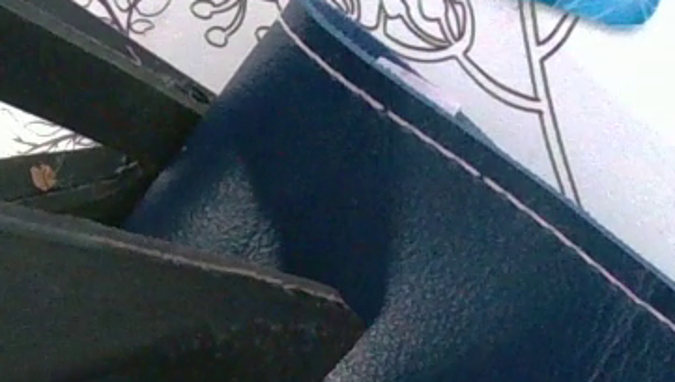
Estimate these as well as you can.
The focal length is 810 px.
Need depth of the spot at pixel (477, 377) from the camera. About 8.8 centimeters.
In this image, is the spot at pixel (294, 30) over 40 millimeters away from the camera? Yes.
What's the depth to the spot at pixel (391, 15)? About 10.2 centimeters.
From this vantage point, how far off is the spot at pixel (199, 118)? About 9.5 centimeters.
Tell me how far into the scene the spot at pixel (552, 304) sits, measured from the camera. About 8.5 centimeters.
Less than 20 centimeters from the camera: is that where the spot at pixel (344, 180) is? Yes.
